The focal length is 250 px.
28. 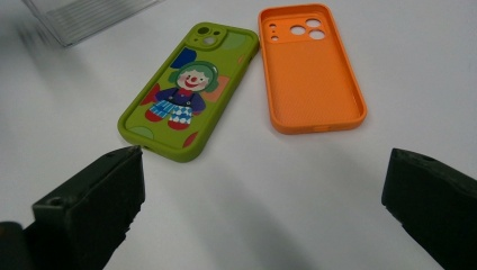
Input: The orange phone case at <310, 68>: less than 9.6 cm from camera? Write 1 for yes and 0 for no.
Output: 0
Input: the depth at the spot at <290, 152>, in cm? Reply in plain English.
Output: The spot at <290, 152> has a depth from the camera of 18.5 cm.
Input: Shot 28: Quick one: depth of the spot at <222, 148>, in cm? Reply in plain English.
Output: The range from the camera to the spot at <222, 148> is 19.3 cm.
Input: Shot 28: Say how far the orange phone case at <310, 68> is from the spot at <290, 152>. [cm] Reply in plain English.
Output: The Euclidean distance from the orange phone case at <310, 68> to the spot at <290, 152> measures 9.0 cm.
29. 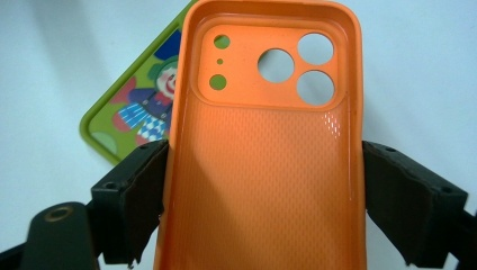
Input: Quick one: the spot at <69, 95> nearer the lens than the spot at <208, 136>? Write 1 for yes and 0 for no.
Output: 0
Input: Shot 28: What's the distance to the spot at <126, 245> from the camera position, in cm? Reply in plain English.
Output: The distance from the camera to the spot at <126, 245> comes out to 16.2 cm.
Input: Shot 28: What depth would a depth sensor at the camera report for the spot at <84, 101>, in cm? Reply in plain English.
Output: In camera coordinates, the spot at <84, 101> has a depth of 23.6 cm.
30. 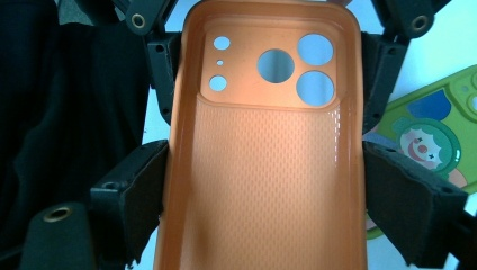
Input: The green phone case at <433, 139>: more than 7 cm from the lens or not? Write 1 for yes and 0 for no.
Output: 1
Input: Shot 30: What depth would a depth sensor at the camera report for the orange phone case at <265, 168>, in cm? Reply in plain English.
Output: In camera coordinates, the orange phone case at <265, 168> has a depth of 8.9 cm.
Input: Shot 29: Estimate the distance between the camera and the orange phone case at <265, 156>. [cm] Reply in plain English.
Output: Seen from the camera, the orange phone case at <265, 156> lies at a depth of 9.0 cm.
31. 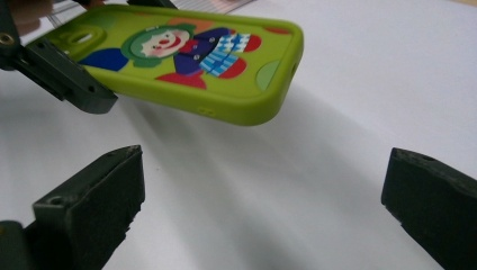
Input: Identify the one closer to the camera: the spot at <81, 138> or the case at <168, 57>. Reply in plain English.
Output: Of the spot at <81, 138> and the case at <168, 57>, the one in front from the camera's view is the case at <168, 57>.
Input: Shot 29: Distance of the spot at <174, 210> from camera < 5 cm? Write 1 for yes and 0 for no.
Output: 0
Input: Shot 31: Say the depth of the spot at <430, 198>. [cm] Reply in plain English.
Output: In camera coordinates, the spot at <430, 198> has a depth of 7.0 cm.
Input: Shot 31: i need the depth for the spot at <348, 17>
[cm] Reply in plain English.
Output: The estimated depth of the spot at <348, 17> from the camera is 28.7 cm.
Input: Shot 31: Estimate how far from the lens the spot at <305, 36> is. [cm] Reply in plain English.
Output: The range from the camera to the spot at <305, 36> is 27.4 cm.
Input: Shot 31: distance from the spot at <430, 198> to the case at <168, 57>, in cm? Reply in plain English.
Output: The spot at <430, 198> and the case at <168, 57> are 12.5 cm apart.
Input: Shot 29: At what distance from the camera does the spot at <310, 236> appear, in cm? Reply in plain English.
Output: Measured from the camera, the spot at <310, 236> is 8.4 cm away.
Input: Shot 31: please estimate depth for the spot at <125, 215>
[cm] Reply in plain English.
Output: Looking through the camera, the spot at <125, 215> is about 7.3 cm away.
